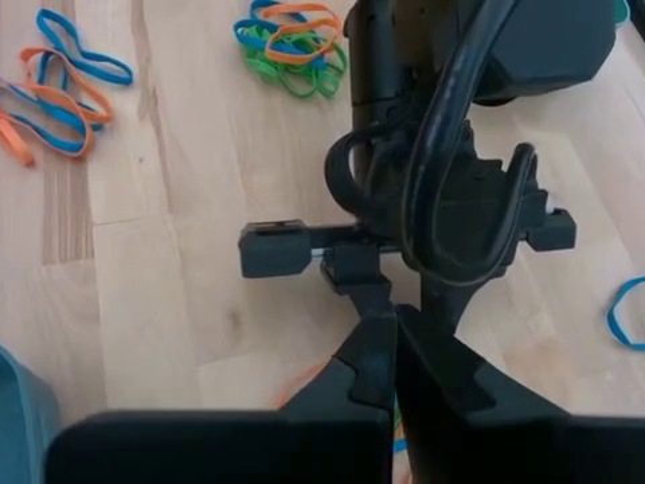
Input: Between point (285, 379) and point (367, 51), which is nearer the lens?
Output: point (367, 51)
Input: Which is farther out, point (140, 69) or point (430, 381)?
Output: point (140, 69)
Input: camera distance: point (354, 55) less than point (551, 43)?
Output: No.
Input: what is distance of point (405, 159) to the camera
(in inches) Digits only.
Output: 8.3
